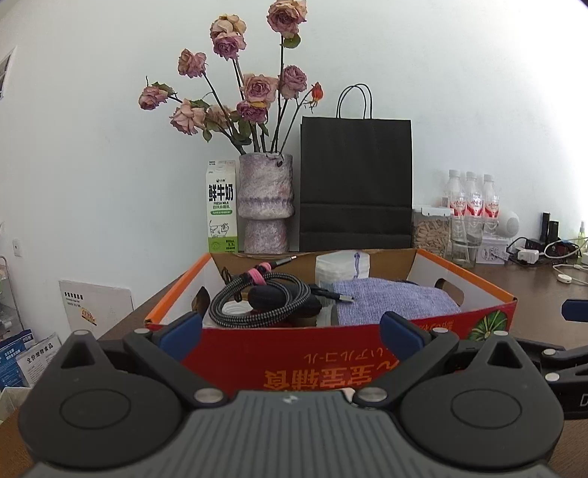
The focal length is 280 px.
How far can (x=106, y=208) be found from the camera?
0.78m

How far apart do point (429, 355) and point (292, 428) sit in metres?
0.05

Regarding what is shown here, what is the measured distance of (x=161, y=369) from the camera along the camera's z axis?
6.7cm

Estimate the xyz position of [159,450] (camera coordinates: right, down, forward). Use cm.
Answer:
(-2.5, 4.0, 3.7)

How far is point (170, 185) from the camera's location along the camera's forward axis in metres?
0.75

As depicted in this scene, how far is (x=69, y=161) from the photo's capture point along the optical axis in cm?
76.6

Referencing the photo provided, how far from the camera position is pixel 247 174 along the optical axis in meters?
0.61

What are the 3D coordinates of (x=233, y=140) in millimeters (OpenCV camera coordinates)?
(-135, -223, 594)

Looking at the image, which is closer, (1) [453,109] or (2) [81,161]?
(1) [453,109]

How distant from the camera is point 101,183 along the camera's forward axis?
0.77 m

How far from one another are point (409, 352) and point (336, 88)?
0.72m

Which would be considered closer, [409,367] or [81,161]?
[409,367]

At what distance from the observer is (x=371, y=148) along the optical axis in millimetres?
591

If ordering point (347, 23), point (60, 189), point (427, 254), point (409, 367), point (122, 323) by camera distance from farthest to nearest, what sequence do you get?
point (60, 189) → point (347, 23) → point (427, 254) → point (122, 323) → point (409, 367)

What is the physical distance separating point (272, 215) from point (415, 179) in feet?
1.30

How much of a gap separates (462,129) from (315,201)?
495 mm

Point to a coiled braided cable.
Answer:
(256, 300)

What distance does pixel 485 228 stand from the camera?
2.143 feet
